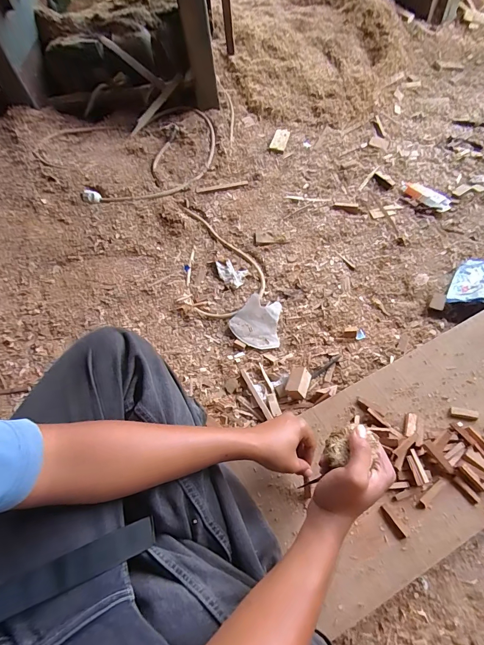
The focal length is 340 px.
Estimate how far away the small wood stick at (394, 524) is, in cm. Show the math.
Opposite edges: (383, 504), (405, 539)
True size ≈ 6.2 cm
Size in the image = √((405 - 383)² + (539 - 504)²) = 41 px
Distance = focal length × true size / size in the image = 340 × 6.2 / 41 = 51.4 cm
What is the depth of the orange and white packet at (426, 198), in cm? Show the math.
Opposite edges: (402, 187), (450, 208)
True size ≈ 14.7 cm
Size in the image = √((450 - 402)² + (208 - 187)²) = 52 px
Distance = focal length × true size / size in the image = 340 × 14.7 / 52 = 96.1 cm
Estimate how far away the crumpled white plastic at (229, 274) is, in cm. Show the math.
Opposite edges: (214, 262), (245, 279)
True size ≈ 8.6 cm
Size in the image = √((245 - 214)² + (279 - 262)²) = 35 px
Distance = focal length × true size / size in the image = 340 × 8.6 / 35 = 83.5 cm
